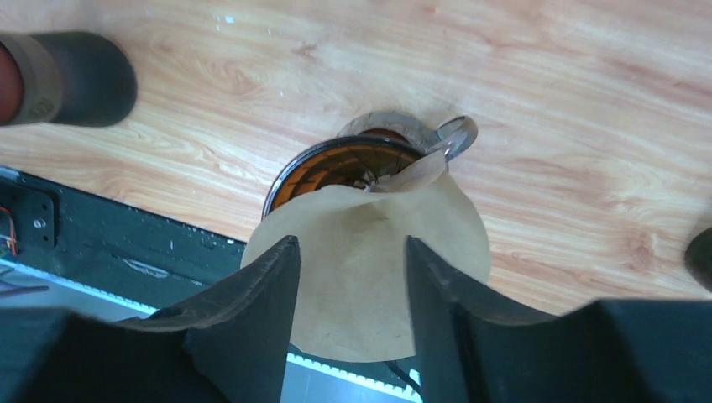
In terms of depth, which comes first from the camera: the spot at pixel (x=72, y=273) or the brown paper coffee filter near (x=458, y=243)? The brown paper coffee filter near (x=458, y=243).
